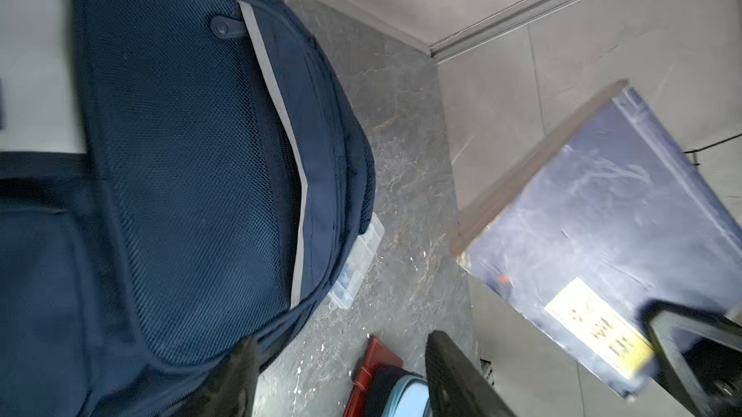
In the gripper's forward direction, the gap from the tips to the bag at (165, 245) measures 0.08 m.
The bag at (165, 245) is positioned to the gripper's left.
